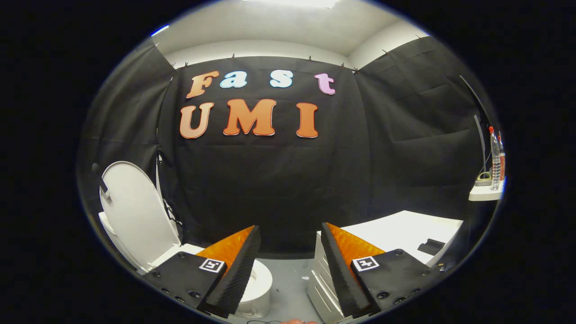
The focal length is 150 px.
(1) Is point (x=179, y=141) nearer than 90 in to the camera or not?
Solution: Yes
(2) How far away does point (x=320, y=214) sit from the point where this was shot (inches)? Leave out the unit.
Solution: 47.5
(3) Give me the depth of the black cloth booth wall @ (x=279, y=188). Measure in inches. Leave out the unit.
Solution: 45.1
